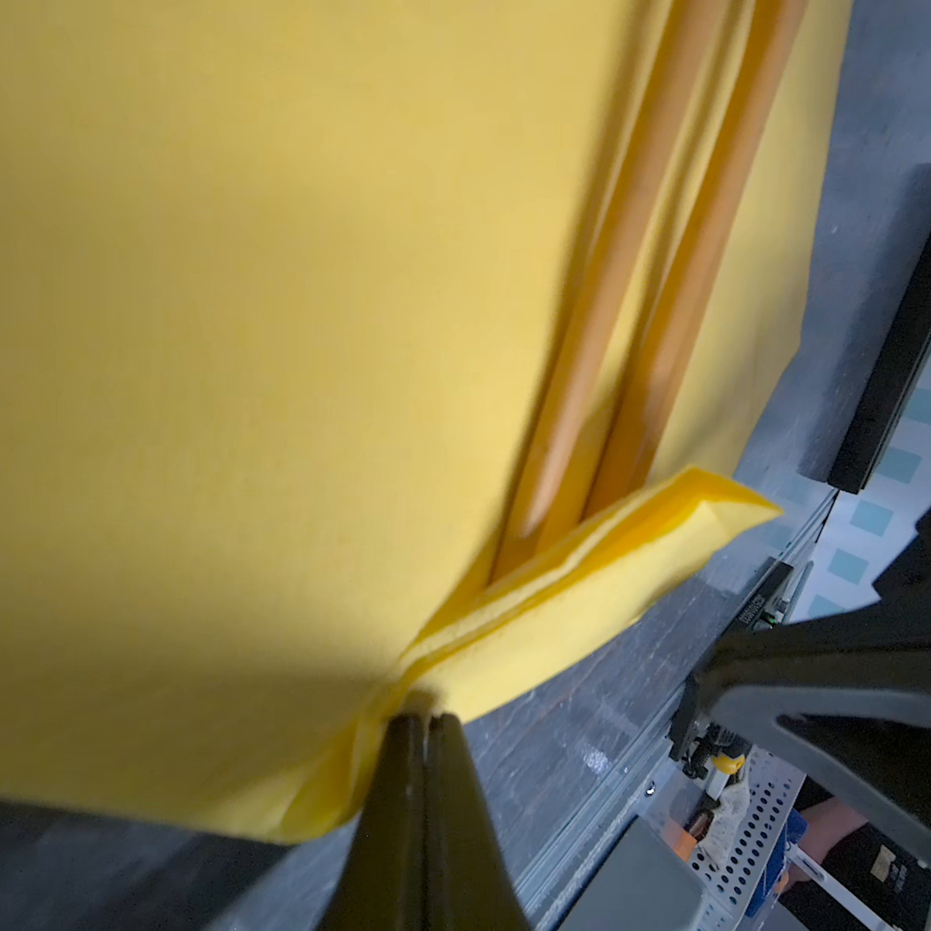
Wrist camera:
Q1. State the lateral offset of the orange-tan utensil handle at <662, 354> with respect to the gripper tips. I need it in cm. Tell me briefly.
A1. Estimate: 4.8 centimetres to the right.

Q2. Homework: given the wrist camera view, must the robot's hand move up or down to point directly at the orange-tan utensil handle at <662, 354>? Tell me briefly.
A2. Up, in its own frame.

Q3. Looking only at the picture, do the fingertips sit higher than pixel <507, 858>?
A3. Yes.

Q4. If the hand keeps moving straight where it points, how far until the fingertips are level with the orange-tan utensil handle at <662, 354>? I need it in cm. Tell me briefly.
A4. Around 3.6 centimetres forward.

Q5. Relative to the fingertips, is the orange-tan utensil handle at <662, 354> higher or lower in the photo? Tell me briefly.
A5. The orange-tan utensil handle at <662, 354> is higher in the photo.

